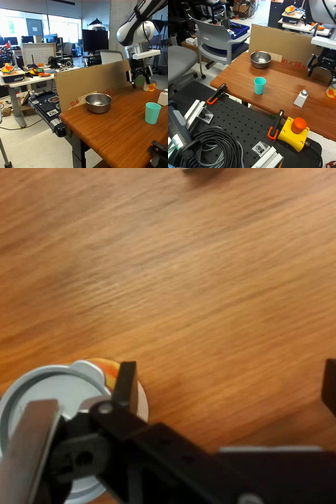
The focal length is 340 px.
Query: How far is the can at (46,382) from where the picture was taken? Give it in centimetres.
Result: 16.7 cm.
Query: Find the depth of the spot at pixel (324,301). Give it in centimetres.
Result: 19.4 cm.
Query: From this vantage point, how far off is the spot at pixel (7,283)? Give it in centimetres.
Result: 22.4 cm.
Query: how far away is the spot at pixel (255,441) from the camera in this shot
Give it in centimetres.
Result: 19.9 cm.
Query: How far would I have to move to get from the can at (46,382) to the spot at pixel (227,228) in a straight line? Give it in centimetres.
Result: 13.2 cm.
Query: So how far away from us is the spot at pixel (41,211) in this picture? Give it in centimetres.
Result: 22.0 cm.
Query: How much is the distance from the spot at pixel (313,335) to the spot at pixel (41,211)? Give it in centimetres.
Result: 18.4 cm.
